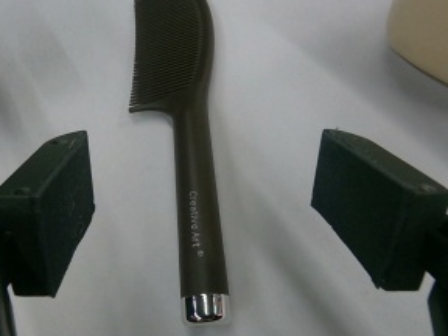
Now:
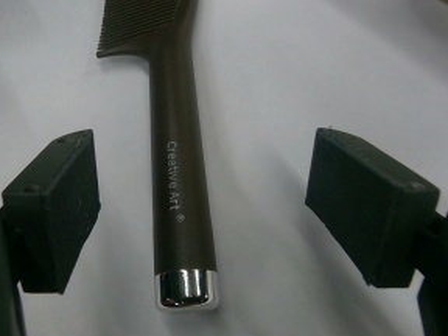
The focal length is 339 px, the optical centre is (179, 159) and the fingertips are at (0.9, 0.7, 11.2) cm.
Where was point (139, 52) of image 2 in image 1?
[164, 109]
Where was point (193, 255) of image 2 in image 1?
[211, 283]
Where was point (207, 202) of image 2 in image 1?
[221, 239]
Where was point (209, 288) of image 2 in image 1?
[223, 308]
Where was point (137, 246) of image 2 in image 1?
[165, 273]
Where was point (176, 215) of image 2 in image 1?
[197, 251]
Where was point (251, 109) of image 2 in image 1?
[257, 159]
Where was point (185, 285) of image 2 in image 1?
[205, 306]
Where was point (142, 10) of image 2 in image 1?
[166, 71]
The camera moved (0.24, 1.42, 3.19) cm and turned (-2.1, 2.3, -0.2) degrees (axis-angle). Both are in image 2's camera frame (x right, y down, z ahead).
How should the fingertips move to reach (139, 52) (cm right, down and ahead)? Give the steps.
Same point in image 1: (164, 109)
Lens distortion: small
Corrected for the turn = (164, 109) rotated by (2.1, -2.3, 0.2) degrees = (150, 96)
Shift in y = 96 − 52 = 44 px
Pixels from centre = 96 − 159 = -63 px
Depth = (focal length × move down − pixels from centre × move ahead) ÷ shift = (339 × 1.42 − (-63) × 3.19) ÷ 44 = (481.38 − (-200.97)) ÷ 44 = 682.35 ÷ 44 = 15.5 cm
Right of the camera = (x − centre x) × depth ÷ focal length = (139 − 179) × 15.5 ÷ 339 = -1.8 cm
Down from the camera = (y − centre y) × depth ÷ focal length = (52 − 159) × 15.5 ÷ 339 = -4.9 cm
Offset = (right, down, depth) − fingertips = (-1.8, -4.9, 15.5) − (0.9, 0.7, 11.2) = (-2.7, -5.6, 4.3) cm
Between the fingers? no
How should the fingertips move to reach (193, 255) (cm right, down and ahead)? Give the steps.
Same point in image 1: (211, 283)
Lens distortion: small
Corrected for the turn = (211, 283) rotated by (2.1, -2.3, 0.2) degrees = (197, 269)
Shift in y = 269 − 255 = 14 px
Pixels from centre = 269 − 159 = 110 px
Depth = (focal length × move down − pixels from centre × move ahead) ÷ shift = (339 × 1.42 − 110 × 3.19) ÷ 14 = (481.38 − 350.9) ÷ 14 = 130.48 ÷ 14 = 9.3 cm
Right of the camera = (x − centre x) × depth ÷ focal length = (193 − 179) × 9.3 ÷ 339 = 0.4 cm
Down from the camera = (y − centre y) × depth ÷ focal length = (255 − 159) × 9.3 ÷ 339 = 2.6 cm
Offset = (right, down, depth) − fingertips = (0.4, 2.6, 9.3) − (0.9, 0.7, 11.2) = (-0.5, 1.9, -1.9) cm
Between the fingers? maybe
